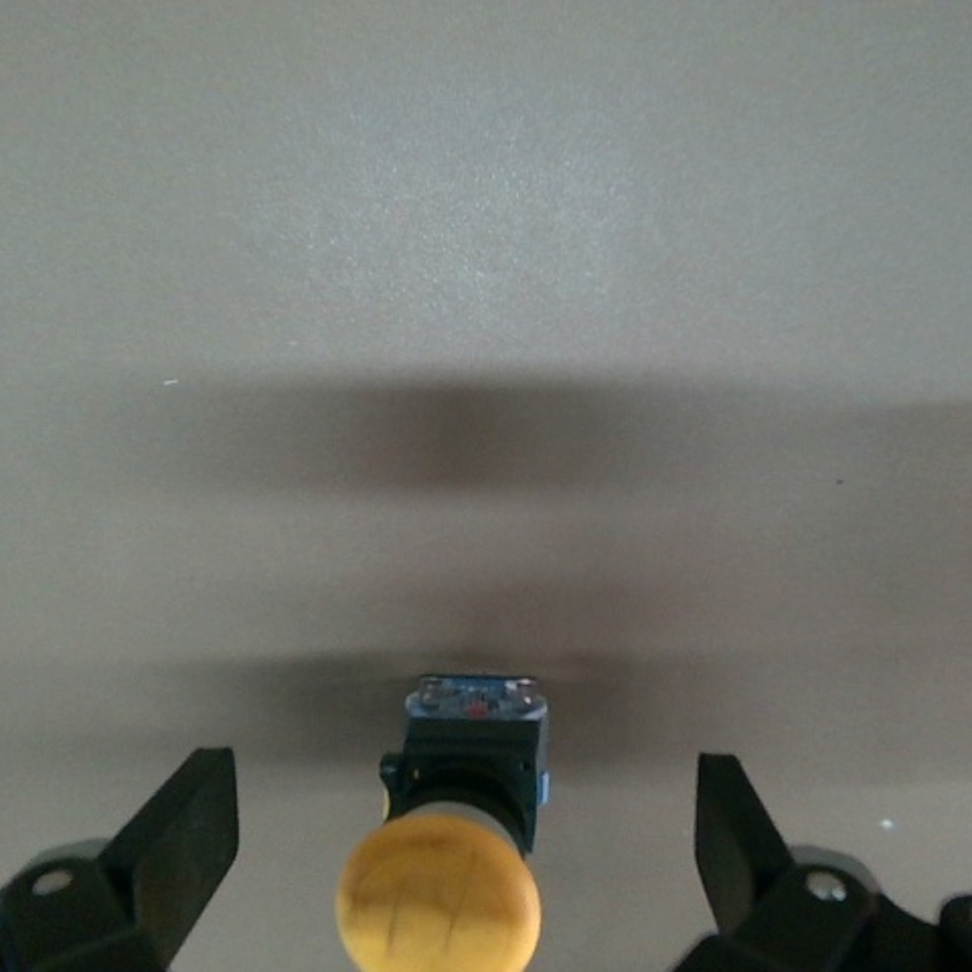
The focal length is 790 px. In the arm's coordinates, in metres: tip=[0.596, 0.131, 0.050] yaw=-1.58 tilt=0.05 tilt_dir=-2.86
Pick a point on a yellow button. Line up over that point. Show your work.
Yellow button: at (442, 908)
Where the gripper would land: (473, 774)
Gap right in the image ≈ -0.005 m
Gap up in the image ≈ -0.012 m
Image right, in the arm's axes = (cos(yaw), sin(yaw)) = (cos(-1.58), sin(-1.58)) = (-0.009, -1.000)
Image up, in the arm's axes = (-sin(yaw), cos(yaw)) = (1.000, -0.009)
Move = gap right × image right + gap up × image up = -0.005 × (-0.009, -1.000) + (-0.012) × (1.000, -0.009) = (-0.012, 0.005) m
Goal = tip + move = (0.596, 0.131) + (-0.012, 0.005) = (0.584, 0.136) m
Distance to move = √((-0.012)² + 0.005²) = 0.013 m
Lined up already (within 0.02 m)? 0.013 < 0.02, so yes
